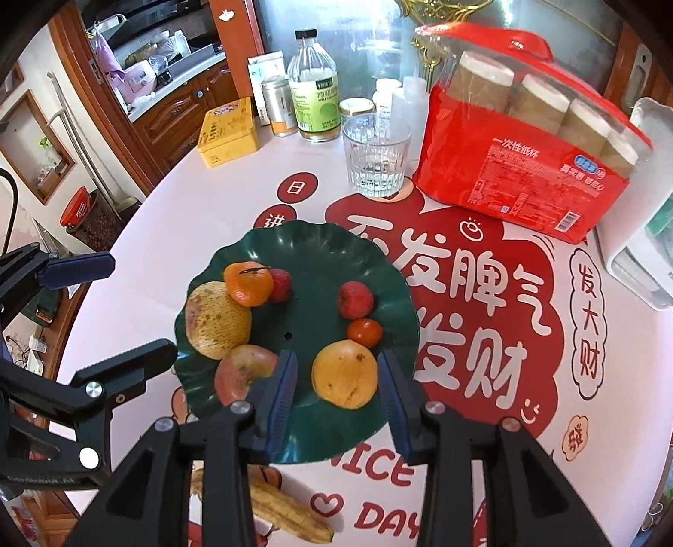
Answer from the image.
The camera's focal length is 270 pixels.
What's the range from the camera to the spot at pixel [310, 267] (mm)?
275 mm
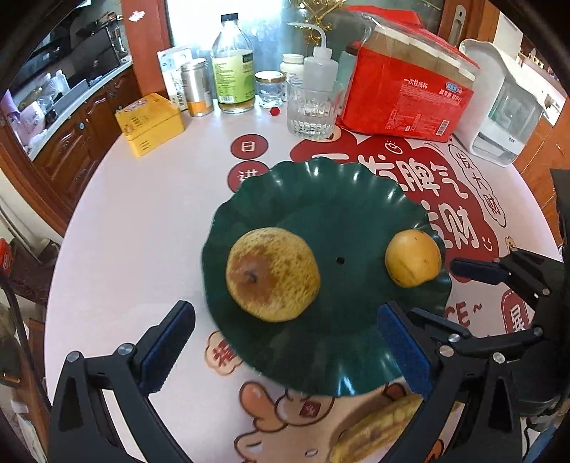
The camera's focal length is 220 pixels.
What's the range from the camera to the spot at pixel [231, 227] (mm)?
201 mm
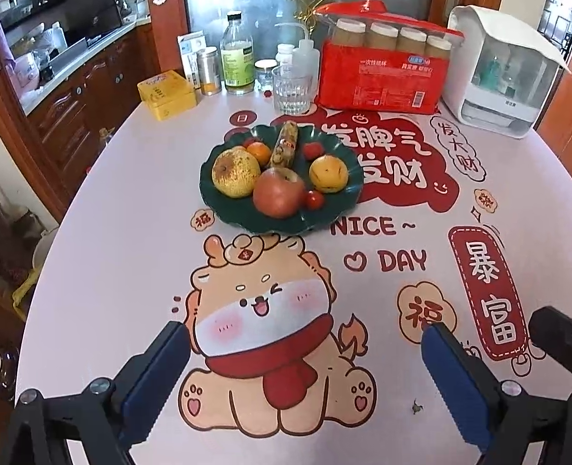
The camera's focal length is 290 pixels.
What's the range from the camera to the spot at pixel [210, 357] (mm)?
290 mm
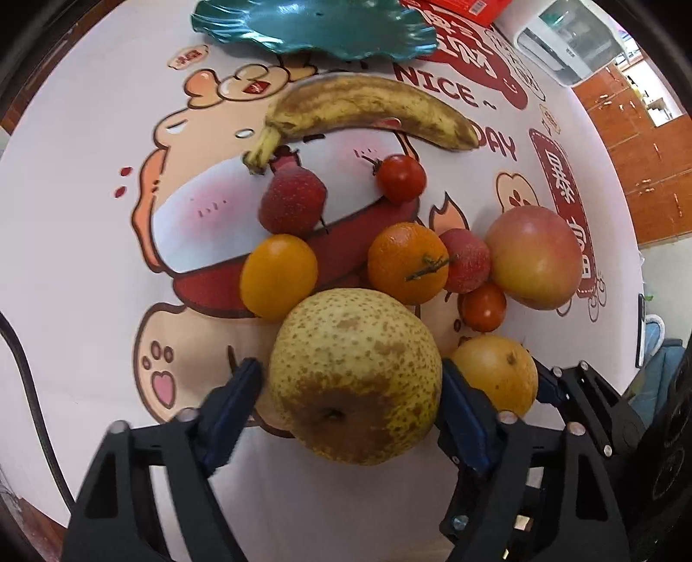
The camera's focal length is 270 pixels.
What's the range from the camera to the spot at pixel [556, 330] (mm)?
183 mm
